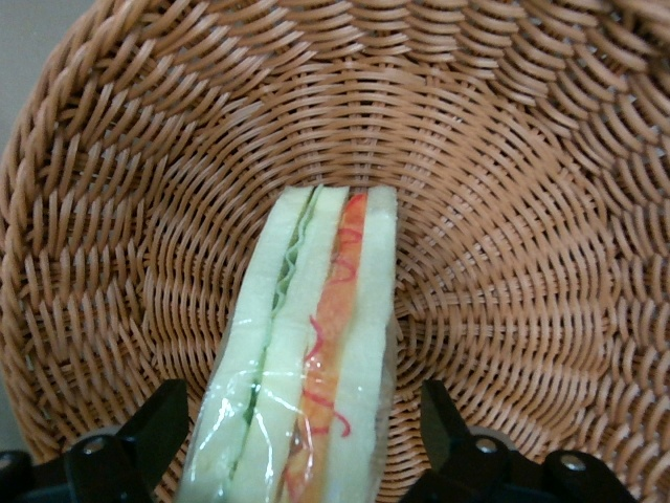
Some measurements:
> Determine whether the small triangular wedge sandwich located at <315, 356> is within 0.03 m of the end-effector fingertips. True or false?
False.
